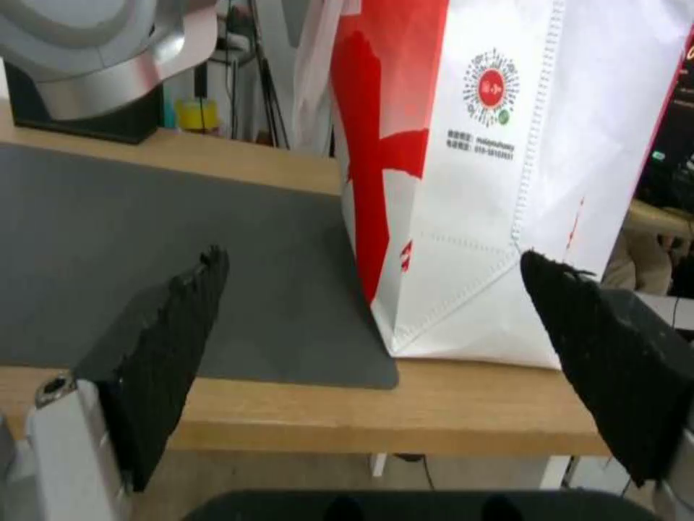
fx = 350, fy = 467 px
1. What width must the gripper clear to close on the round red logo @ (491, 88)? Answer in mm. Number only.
21
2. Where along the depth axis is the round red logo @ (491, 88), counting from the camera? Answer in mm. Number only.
263
